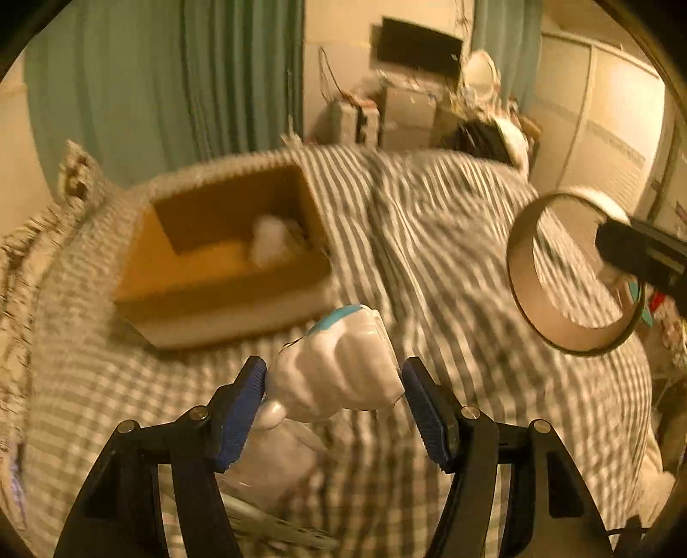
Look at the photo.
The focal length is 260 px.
Q: What is the depth value of the point at <329, 405> in centimetres? Round it.
A: 10 centimetres
Q: What is the depth value of the point at <238, 202> in centimetres? Round it.
A: 34 centimetres
Q: What is the depth value of the point at <478, 374> in centimetres? Round it.
A: 20 centimetres
Q: What is the depth value of the point at <110, 255> in centimetres? Round it.
A: 34 centimetres
Q: What is the depth value of the point at <193, 236> in centimetres? Round it.
A: 35 centimetres
